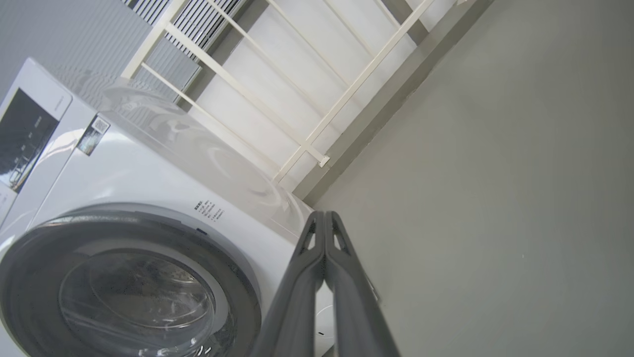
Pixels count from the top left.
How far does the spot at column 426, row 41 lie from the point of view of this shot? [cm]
Roughly 123.2cm from the viewpoint.

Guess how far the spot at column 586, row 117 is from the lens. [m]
Maybe 0.455m.

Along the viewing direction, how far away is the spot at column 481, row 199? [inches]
It's about 21.8in away.

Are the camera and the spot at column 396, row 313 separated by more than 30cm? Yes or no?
yes

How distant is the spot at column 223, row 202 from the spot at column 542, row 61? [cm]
~87.0cm

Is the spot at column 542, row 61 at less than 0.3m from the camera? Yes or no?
no

